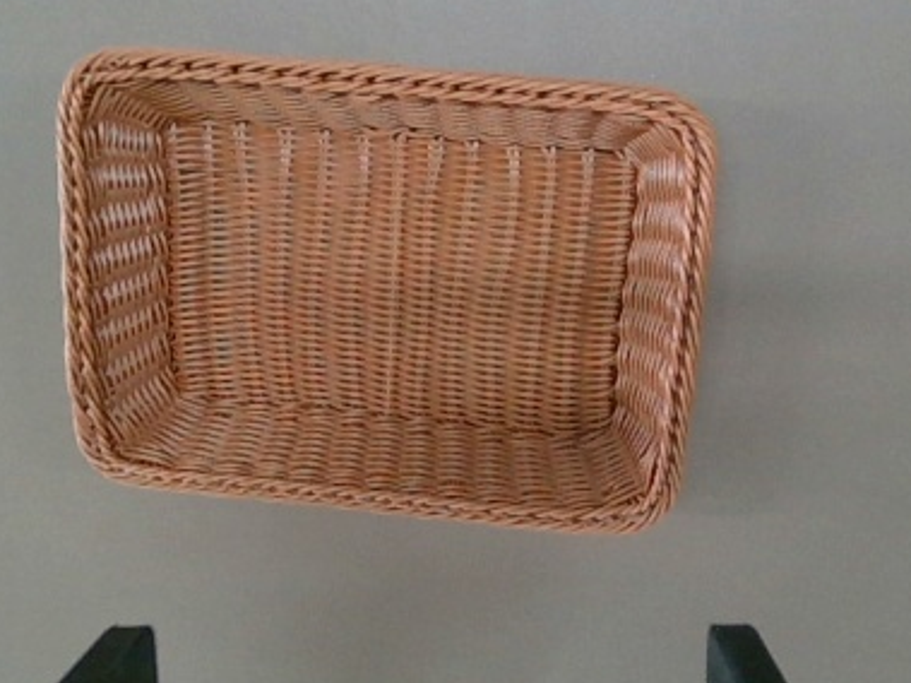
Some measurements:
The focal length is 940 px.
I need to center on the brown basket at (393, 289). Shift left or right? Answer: left
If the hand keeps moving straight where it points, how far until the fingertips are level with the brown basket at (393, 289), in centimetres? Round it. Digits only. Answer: 40
